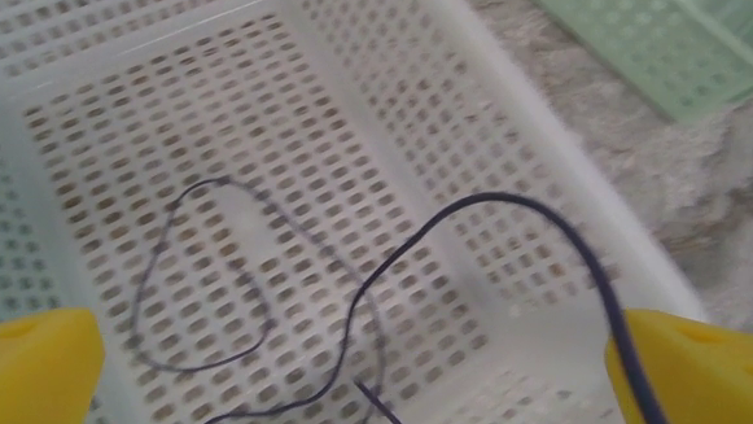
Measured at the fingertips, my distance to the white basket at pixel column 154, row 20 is 0.287 m.
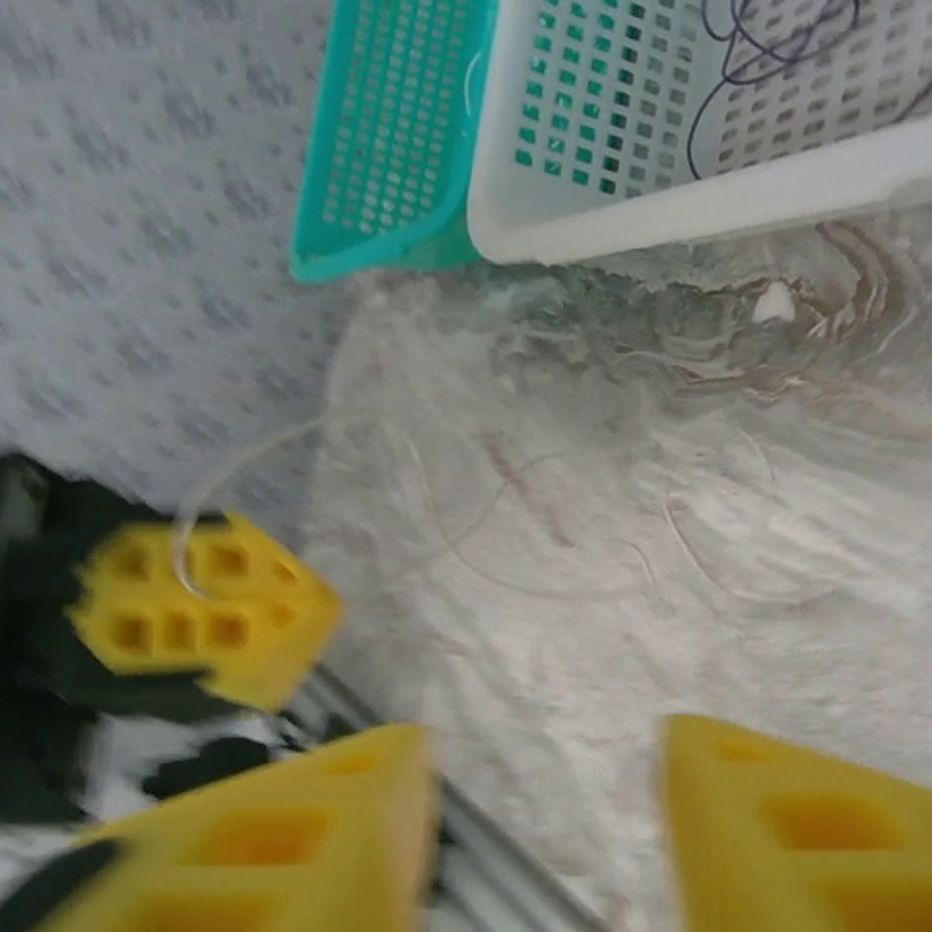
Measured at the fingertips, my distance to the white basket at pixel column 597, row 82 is 0.329 m.
